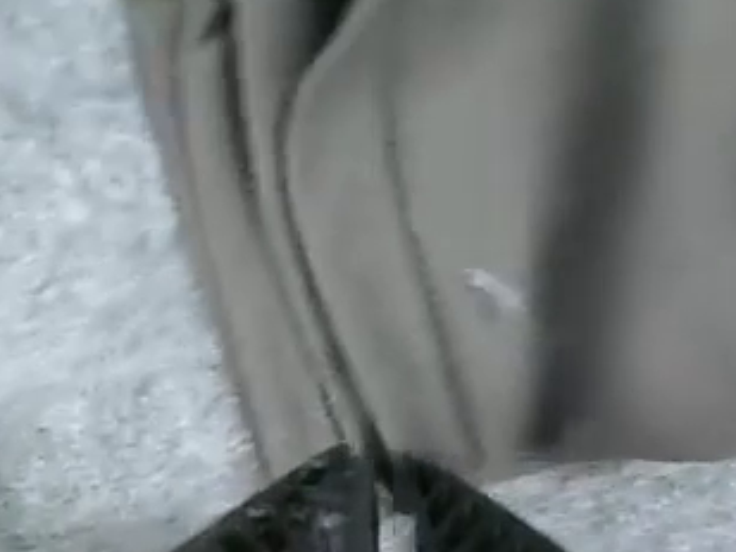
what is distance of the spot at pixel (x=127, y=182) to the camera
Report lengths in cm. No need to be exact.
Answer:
The spot at pixel (x=127, y=182) is at a depth of 15 cm.
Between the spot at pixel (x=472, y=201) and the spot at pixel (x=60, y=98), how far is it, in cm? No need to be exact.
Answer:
The distance from the spot at pixel (x=60, y=98) to the spot at pixel (x=472, y=201) is 6 cm.
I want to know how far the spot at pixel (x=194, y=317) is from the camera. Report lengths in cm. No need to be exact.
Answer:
The spot at pixel (x=194, y=317) is at a depth of 16 cm.
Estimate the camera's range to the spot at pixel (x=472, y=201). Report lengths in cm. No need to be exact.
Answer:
Along the camera's viewing axis, the spot at pixel (x=472, y=201) is 16 cm out.
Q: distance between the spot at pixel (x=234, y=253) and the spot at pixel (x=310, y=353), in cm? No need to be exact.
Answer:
The 3D distance between the spot at pixel (x=234, y=253) and the spot at pixel (x=310, y=353) comes to 2 cm.
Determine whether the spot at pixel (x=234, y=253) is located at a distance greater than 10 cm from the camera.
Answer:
Yes
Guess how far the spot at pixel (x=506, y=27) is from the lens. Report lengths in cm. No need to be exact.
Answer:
The depth of the spot at pixel (x=506, y=27) is 15 cm.
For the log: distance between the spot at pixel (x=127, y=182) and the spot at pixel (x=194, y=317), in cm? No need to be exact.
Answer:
The straight-line distance between the spot at pixel (x=127, y=182) and the spot at pixel (x=194, y=317) is 2 cm.
